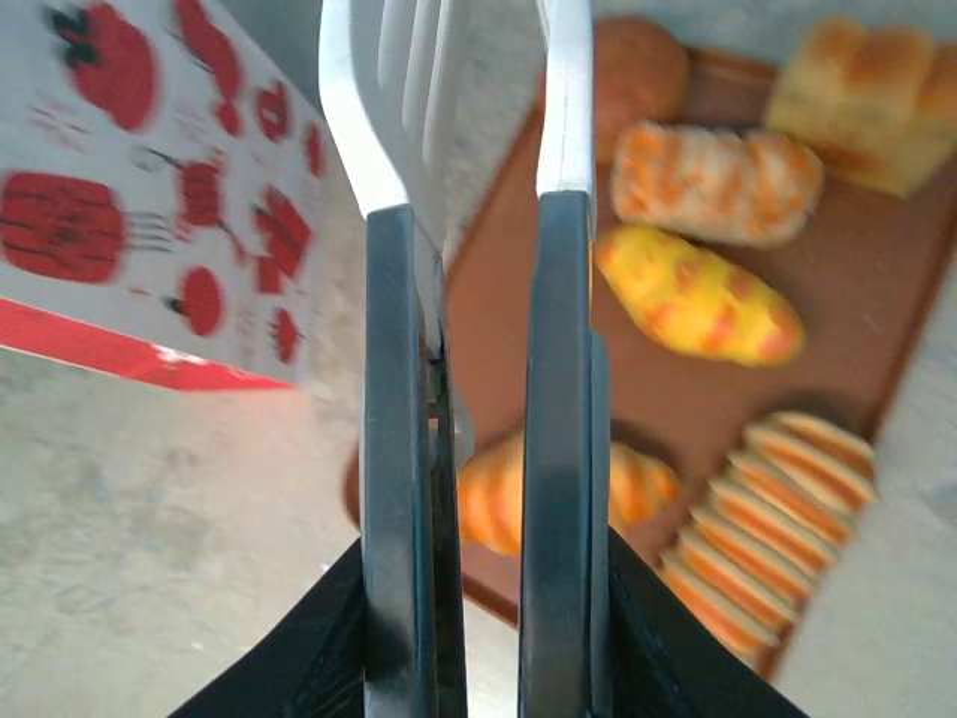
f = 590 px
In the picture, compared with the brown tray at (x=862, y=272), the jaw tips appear lower.
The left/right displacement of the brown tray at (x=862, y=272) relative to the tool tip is 22 centimeters right.
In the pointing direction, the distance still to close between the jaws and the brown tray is 25 centimeters.
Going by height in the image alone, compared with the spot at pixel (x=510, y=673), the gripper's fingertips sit higher.
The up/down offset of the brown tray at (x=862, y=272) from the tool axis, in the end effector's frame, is 4 centimeters down.
